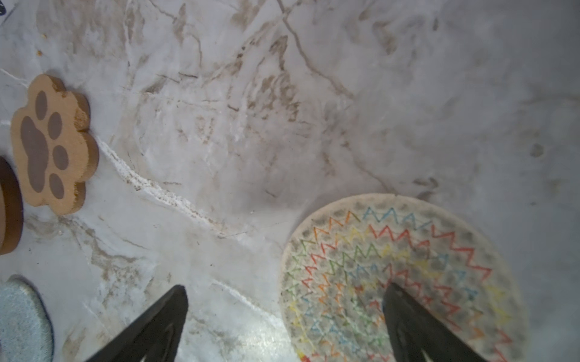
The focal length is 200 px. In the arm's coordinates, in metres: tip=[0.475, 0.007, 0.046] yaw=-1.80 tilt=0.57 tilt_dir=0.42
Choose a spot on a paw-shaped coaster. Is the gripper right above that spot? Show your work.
Paw-shaped coaster: at (55, 148)
Where the gripper would land: (296, 275)
Gap right in the picture ~ -0.220 m
Gap up in the picture ~ 0.076 m
Picture right, in the arm's axes = (cos(yaw), sin(yaw)) = (cos(-1.80), sin(-1.80)) = (-0.227, -0.974)
Picture up, in the arm's axes = (-sin(yaw), cos(yaw)) = (0.974, -0.227)
Move = gap right * picture right + gap up * picture up = -0.220 * (-0.227, -0.974) + 0.076 * (0.974, -0.227) = (0.124, 0.197) m
Goal = tip + move = (0.475, 0.007) + (0.124, 0.197) = (0.599, 0.204) m
Length of the move = sqrt(0.124**2 + 0.197**2) = 0.233 m
Lined up (within 0.02 m)? 0.233 >= 0.02, so no
